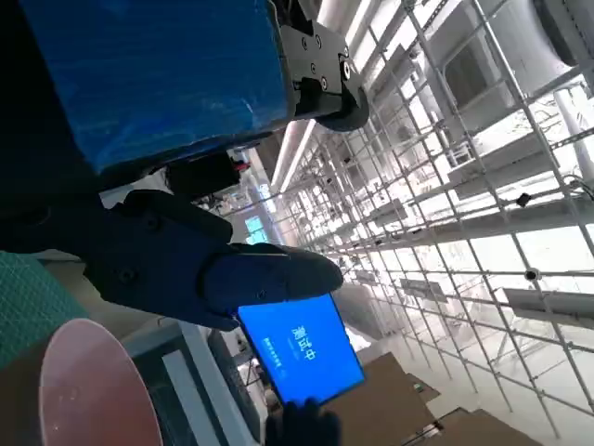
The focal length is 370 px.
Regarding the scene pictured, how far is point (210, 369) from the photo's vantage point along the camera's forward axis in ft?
3.62

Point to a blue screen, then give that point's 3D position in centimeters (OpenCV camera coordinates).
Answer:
[302,357], at (2.1, 42.9, 118.3)

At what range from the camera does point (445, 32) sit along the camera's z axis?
3.06 meters

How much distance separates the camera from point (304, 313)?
1.20m

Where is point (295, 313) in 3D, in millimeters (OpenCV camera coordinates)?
(-1, 290, 1197)

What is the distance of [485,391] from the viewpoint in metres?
4.44

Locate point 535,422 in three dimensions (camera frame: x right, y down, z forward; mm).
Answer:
(2526, 2077, 3804)

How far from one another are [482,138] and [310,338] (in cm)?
285.9

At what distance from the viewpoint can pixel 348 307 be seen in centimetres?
635.8

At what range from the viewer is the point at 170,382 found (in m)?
1.10

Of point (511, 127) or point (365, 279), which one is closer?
point (511, 127)

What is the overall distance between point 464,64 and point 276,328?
9.523 ft

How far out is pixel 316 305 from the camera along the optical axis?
121.3 centimetres

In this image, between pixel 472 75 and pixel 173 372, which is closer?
pixel 173 372

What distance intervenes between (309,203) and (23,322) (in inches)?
236.62

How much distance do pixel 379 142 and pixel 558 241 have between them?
240.6 centimetres

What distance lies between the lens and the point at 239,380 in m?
1.23

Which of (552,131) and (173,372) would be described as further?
(552,131)
